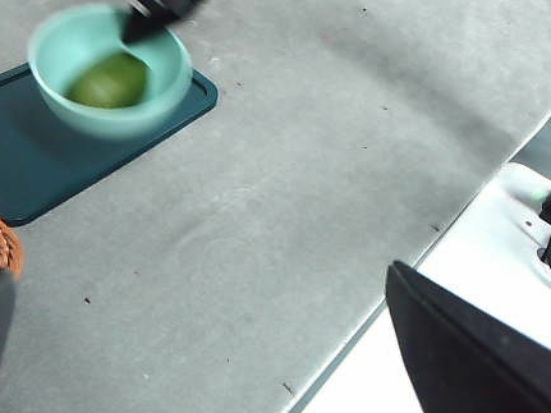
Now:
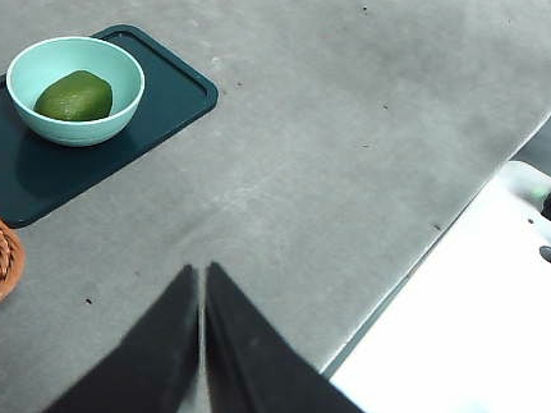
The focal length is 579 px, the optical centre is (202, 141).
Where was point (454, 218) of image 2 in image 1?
[453, 219]
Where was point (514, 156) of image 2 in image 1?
[513, 158]
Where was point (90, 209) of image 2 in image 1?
[89, 208]
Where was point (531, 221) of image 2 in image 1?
[529, 224]
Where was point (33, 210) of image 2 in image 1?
[33, 208]
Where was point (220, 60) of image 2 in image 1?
[220, 60]
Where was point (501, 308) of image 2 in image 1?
[500, 310]
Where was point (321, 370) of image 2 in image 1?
[320, 370]
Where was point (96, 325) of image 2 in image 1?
[95, 324]
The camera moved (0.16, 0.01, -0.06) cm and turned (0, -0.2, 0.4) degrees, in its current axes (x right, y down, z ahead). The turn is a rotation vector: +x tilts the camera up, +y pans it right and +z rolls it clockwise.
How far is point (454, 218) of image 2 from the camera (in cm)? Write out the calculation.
Match in image 1: (453, 219)
Lens distortion: small
Corrected for the turn = (453, 219) rotated by (0, 0.2, -0.4) degrees = (456, 217)
Disparity in x = 456 - 454 = 2 px, too small to triangulate
Depth ≈ 54.5 cm
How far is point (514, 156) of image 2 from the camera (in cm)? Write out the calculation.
Match in image 1: (513, 158)
Lens distortion: small
Corrected for the turn = (513, 158) rotated by (0, 0.2, -0.4) degrees = (516, 156)
Disparity in x = 516 - 514 = 2 px, too small to triangulate
Depth ≈ 62.9 cm
